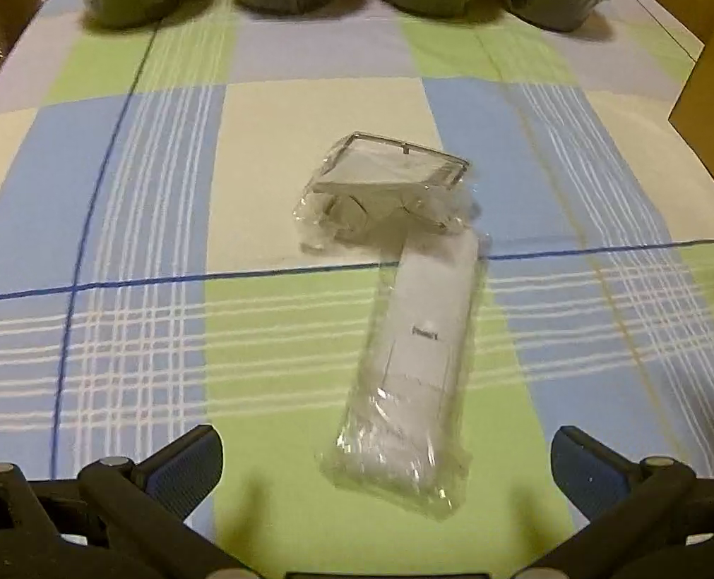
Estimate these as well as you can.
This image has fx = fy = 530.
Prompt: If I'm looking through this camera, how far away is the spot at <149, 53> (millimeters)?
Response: approx. 374 millimeters

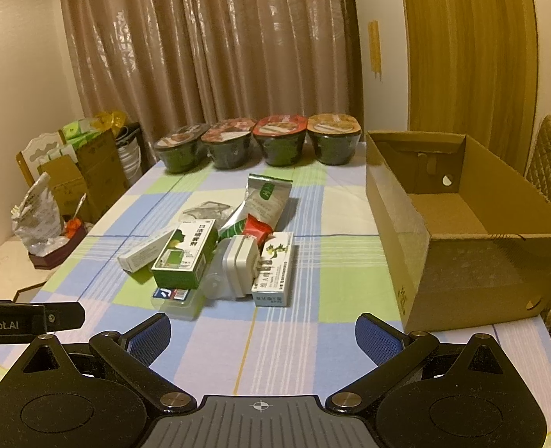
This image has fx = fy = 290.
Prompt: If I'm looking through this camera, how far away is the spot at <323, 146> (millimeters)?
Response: approx. 660 millimeters

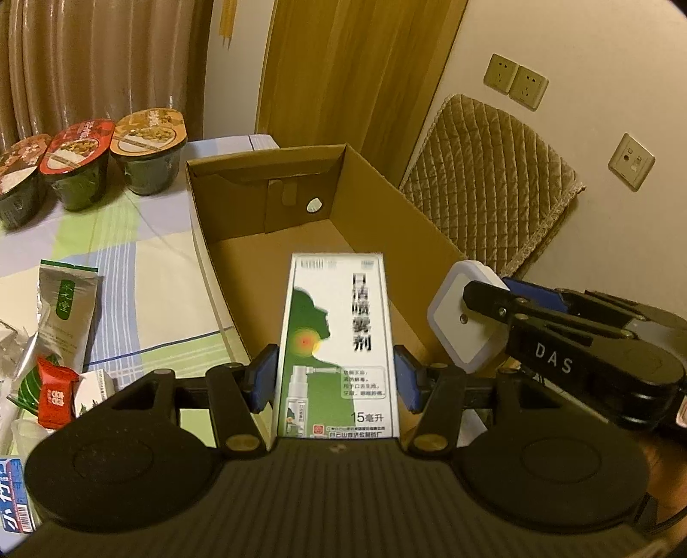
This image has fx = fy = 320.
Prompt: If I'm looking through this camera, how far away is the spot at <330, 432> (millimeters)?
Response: approx. 117 millimeters

